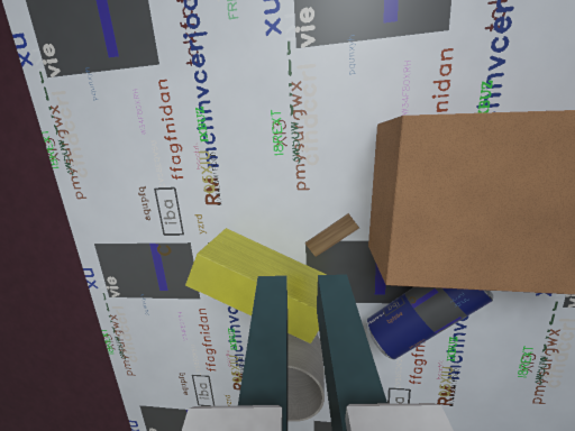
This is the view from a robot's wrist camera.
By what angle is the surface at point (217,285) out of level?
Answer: Approximately 0°.
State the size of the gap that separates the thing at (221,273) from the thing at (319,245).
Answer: Approximately 1.8 cm.
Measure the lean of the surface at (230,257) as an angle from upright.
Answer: Approximately 0°.
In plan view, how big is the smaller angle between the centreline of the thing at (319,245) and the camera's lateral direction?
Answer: Approximately 38°.
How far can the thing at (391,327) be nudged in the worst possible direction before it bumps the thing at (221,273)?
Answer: Approximately 6.7 cm.
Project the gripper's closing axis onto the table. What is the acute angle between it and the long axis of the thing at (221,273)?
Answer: Approximately 25°.
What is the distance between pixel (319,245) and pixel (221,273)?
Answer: Approximately 12.5 cm.
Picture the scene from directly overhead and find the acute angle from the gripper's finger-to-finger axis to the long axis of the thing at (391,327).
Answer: Approximately 43°.
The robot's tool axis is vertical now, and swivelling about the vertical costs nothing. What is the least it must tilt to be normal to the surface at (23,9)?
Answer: Approximately 0°.
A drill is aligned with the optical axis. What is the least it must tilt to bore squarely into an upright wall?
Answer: Approximately 73°.
